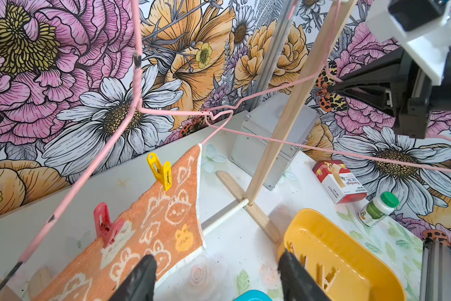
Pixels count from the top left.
fingertip-to-red clothespin at pixel (106,225) distance	15.4 centimeters
the orange towel at pixel (153,212) lateral offset from the fingertips	8.6 centimeters to the left
left or right from the jaws to the yellow clothespin at pixel (160,171)	left
